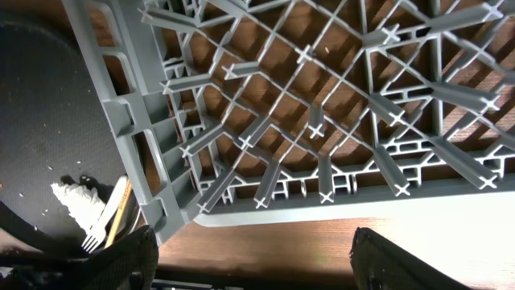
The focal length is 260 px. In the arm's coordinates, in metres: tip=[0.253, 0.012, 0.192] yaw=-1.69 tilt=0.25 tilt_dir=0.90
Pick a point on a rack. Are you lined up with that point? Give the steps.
Rack: at (323, 105)
Where the gripper would land: (296, 123)
Offset right in the image ≈ 0.025 m
Offset up in the image ≈ 0.023 m
Image right, in the arm's axes = (cos(yaw), sin(yaw)) = (cos(-1.69), sin(-1.69)) = (-0.119, -0.993)
Image up, in the arm's axes = (-sin(yaw), cos(yaw)) = (0.993, -0.119)
Move = offset right × image right + offset up × image up = 0.025 × (-0.119, -0.993) + 0.023 × (0.993, -0.119) = (0.020, -0.028) m
New position = tip + move = (0.253, 0.012) + (0.020, -0.028) = (0.273, -0.016) m
Length of the move = √(0.020² + (-0.028)²) = 0.034 m
Lined up (within 0.02 m)? 0.034 ≥ 0.02, so no
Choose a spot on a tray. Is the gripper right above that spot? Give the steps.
Tray: at (48, 121)
Where the gripper would land: (296, 123)
Offset right in the image ≈ -0.345 m
Offset up in the image ≈ -0.014 m
Image right, in the arm's axes = (cos(yaw), sin(yaw)) = (cos(-1.69), sin(-1.69)) = (-0.119, -0.993)
Image up, in the arm's axes = (-sin(yaw), cos(yaw)) = (0.993, -0.119)
Move = offset right × image right + offset up × image up = -0.345 × (-0.119, -0.993) + (-0.014) × (0.993, -0.119) = (0.027, 0.344) m
New position = tip + move = (0.253, 0.012) + (0.027, 0.344) = (0.280, 0.356) m
Length of the move = √(0.027² + 0.344²) = 0.345 m
Lined up (within 0.02 m)? 0.345 ≥ 0.02, so no
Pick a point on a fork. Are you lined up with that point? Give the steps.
Fork: at (101, 225)
Where the gripper would land: (296, 123)
Offset right in the image ≈ -0.285 m
Offset up in the image ≈ -0.172 m
Image right, in the arm's axes = (cos(yaw), sin(yaw)) = (cos(-1.69), sin(-1.69)) = (-0.119, -0.993)
Image up, in the arm's axes = (-sin(yaw), cos(yaw)) = (0.993, -0.119)
Move = offset right × image right + offset up × image up = -0.285 × (-0.119, -0.993) + (-0.172) × (0.993, -0.119) = (-0.137, 0.303) m
New position = tip + move = (0.253, 0.012) + (-0.137, 0.303) = (0.116, 0.315) m
Length of the move = √((-0.137)² + 0.303²) = 0.333 m
Lined up (within 0.02 m)? 0.333 ≥ 0.02, so no
